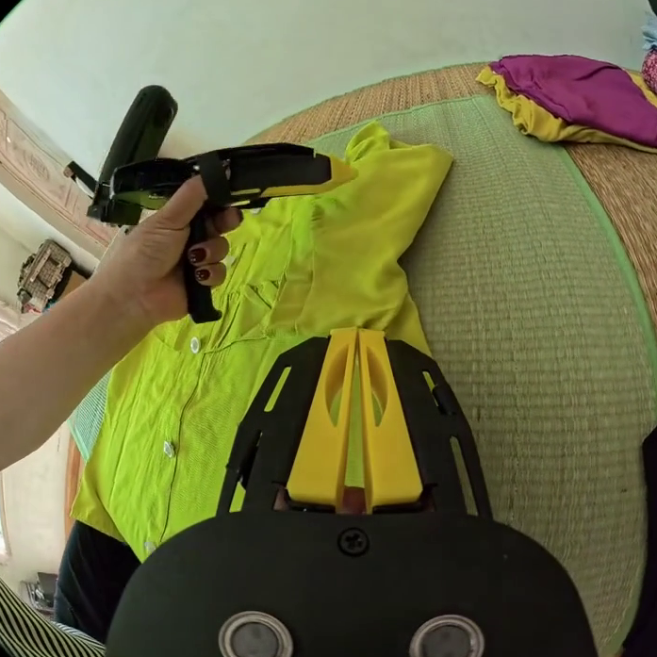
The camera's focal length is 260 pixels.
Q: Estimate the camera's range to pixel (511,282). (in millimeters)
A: I'd say 142 mm.
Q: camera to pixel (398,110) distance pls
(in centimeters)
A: Around 32.7 cm.
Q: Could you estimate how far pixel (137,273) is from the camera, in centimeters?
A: Its depth is about 13.3 cm.
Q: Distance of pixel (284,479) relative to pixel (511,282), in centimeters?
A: Roughly 16.6 cm.
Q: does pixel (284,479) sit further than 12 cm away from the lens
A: No
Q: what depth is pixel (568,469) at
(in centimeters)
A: Depth: 8.4 cm.
